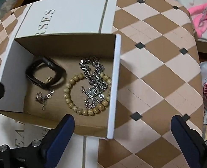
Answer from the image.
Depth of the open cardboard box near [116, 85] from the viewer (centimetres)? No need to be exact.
The open cardboard box near [116, 85] sits about 13 cm away.

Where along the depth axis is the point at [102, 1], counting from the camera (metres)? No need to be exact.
About 0.25 m.

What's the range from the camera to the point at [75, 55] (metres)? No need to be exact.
Maybe 0.22 m.

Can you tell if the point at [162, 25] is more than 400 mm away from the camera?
no

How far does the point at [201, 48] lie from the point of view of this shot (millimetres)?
Roughly 529 mm.

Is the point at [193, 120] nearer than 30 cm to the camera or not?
yes

